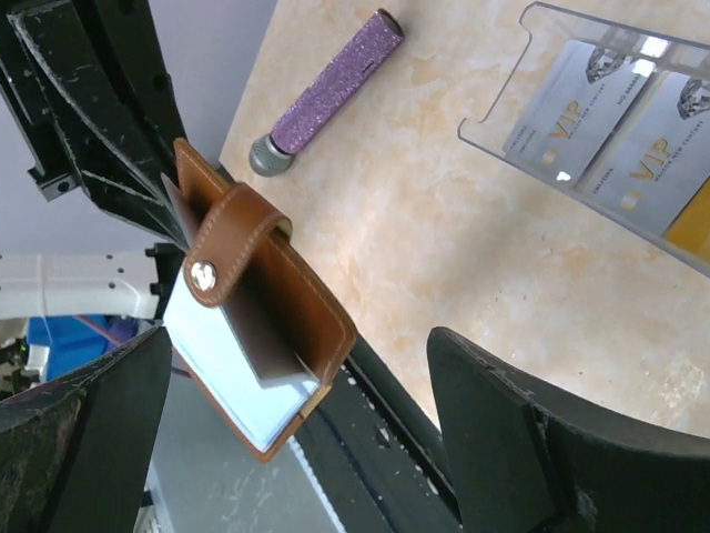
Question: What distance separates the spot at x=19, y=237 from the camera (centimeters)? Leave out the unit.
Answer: 70.3

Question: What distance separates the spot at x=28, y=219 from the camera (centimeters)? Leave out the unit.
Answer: 69.6

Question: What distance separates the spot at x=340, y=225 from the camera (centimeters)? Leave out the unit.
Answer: 52.7

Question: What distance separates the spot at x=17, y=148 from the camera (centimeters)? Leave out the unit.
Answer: 63.5

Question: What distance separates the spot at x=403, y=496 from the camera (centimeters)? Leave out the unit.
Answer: 42.9

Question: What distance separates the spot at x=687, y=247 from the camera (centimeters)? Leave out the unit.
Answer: 28.7

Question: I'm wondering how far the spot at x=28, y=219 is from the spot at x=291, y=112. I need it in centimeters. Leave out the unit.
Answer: 47.0

